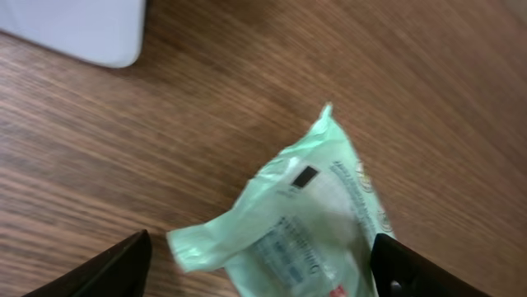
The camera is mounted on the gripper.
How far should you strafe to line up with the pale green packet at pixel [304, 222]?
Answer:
1.5cm to the right.
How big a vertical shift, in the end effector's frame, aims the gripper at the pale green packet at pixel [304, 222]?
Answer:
0.8cm up.
